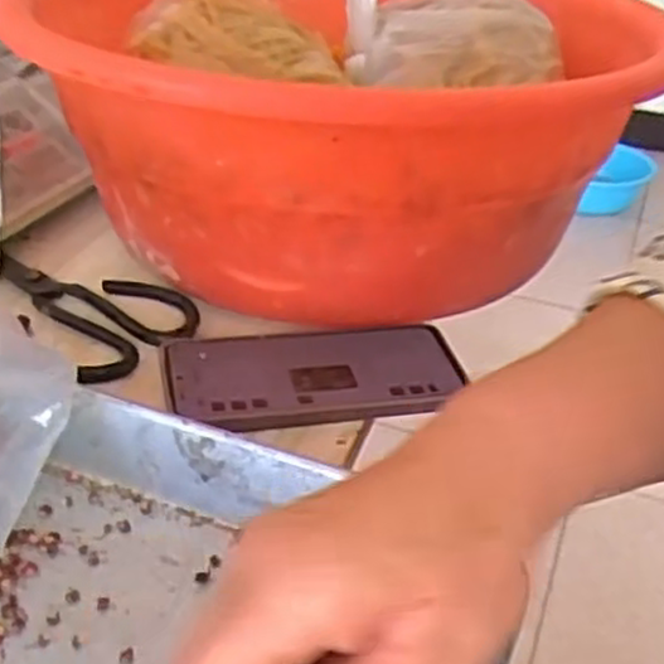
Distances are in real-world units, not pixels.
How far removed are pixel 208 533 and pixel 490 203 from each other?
0.233 meters

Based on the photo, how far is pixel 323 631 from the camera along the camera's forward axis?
225 millimetres

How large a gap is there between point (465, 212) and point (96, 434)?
0.226m

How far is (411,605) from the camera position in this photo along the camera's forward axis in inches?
9.08

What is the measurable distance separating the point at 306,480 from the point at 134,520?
0.084 meters

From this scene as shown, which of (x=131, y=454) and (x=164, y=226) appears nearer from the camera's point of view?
(x=131, y=454)

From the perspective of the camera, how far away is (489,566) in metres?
0.239

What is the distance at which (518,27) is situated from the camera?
58.6cm

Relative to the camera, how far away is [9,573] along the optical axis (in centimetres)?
38.2

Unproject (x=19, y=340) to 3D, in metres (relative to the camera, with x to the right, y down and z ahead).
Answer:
(-0.137, 0.004, 0.405)

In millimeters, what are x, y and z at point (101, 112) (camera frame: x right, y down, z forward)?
(-124, -118, 498)

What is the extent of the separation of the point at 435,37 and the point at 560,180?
0.423 ft

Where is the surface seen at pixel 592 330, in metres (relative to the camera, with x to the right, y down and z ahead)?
(0.088, 0.000, 0.314)

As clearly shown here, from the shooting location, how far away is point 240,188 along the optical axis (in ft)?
1.591

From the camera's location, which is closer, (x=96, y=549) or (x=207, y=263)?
(x=96, y=549)

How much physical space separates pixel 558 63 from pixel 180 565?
393 mm

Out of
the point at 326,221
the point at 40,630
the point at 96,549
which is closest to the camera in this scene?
the point at 40,630

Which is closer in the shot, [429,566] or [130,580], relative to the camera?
[429,566]

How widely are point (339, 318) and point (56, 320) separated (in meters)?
0.172

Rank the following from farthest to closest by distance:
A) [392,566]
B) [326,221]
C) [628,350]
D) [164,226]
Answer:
[164,226]
[326,221]
[628,350]
[392,566]

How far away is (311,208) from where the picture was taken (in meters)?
0.480

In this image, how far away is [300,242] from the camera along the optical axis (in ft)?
1.650

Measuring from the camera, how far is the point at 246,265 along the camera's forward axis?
53.6cm
